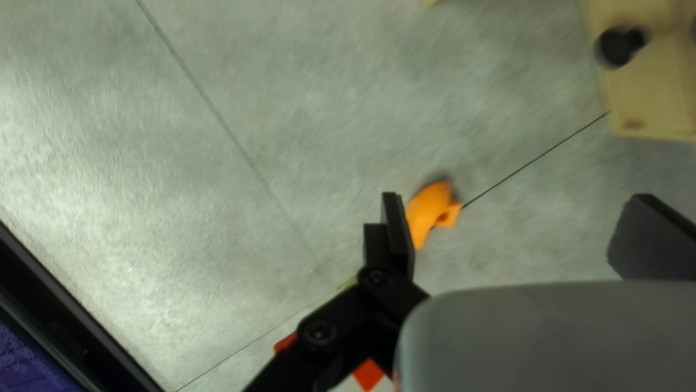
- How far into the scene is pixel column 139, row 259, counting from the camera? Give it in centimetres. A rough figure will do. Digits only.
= 30
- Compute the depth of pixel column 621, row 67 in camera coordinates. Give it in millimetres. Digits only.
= 288
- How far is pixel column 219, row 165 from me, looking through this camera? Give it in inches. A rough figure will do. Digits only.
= 12
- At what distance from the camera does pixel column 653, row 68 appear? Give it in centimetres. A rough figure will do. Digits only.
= 29
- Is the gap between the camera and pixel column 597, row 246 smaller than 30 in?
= yep
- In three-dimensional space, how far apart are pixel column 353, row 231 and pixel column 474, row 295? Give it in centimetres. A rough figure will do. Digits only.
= 25
